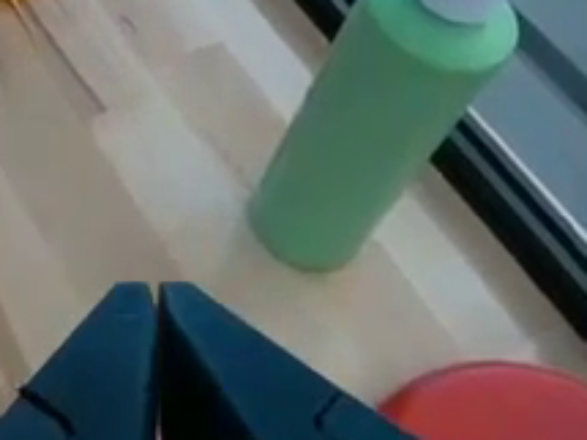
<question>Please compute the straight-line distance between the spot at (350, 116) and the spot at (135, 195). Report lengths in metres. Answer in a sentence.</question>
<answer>The distance is about 0.113 m.</answer>
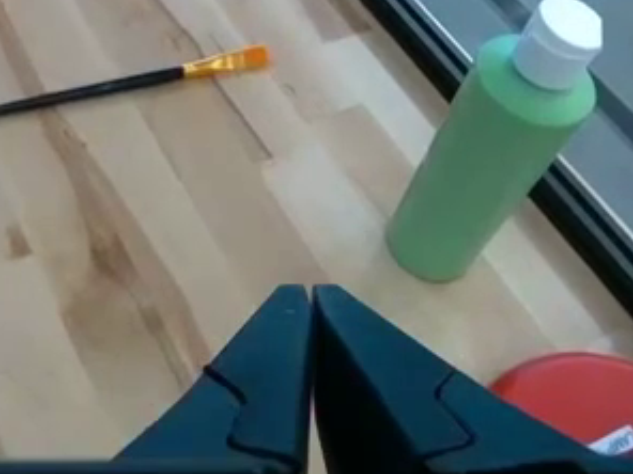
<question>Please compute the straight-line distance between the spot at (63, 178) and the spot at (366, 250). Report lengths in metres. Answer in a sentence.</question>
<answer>The distance is about 0.171 m.</answer>
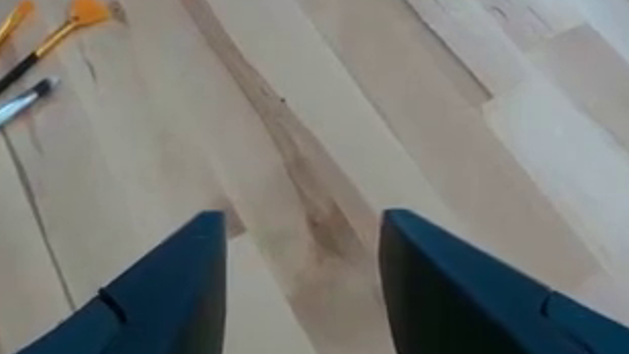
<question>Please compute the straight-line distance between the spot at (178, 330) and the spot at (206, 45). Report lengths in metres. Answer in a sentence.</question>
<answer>The distance is about 0.308 m.</answer>
